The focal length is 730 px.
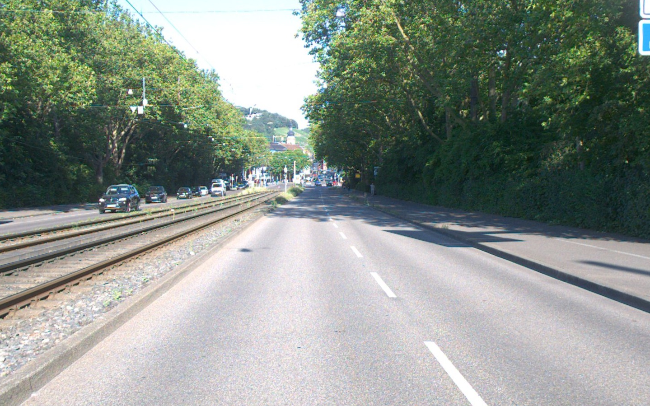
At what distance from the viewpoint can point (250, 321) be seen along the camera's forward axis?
27.0 ft

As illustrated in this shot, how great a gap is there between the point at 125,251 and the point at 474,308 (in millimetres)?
9426

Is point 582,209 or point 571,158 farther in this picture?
point 571,158

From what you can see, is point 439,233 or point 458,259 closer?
point 458,259

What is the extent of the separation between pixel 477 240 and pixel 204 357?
13994 mm

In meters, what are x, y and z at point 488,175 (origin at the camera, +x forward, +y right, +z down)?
(37.59, 8.44, -1.34)

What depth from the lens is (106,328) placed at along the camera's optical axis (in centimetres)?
740

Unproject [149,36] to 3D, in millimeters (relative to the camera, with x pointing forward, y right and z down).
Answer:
(76844, -18603, -16771)

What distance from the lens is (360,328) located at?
26.2 ft

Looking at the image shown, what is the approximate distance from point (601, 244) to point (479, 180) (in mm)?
21652

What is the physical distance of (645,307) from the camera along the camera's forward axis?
31.8 ft

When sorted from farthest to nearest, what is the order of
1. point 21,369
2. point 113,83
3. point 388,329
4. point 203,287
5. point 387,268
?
point 113,83, point 387,268, point 203,287, point 388,329, point 21,369

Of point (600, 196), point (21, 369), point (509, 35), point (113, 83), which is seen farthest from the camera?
point (113, 83)

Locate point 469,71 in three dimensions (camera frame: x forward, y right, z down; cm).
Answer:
(3699, 735, -638)

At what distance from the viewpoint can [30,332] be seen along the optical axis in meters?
7.00

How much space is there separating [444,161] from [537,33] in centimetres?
2297

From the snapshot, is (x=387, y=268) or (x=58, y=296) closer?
(x=58, y=296)

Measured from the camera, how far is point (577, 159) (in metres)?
23.3

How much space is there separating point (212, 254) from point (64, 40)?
3457 centimetres

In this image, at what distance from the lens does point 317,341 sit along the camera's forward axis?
7.25 metres

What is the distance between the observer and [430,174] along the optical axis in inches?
2120

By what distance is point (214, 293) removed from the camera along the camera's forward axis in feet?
34.4

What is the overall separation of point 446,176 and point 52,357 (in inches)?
1665
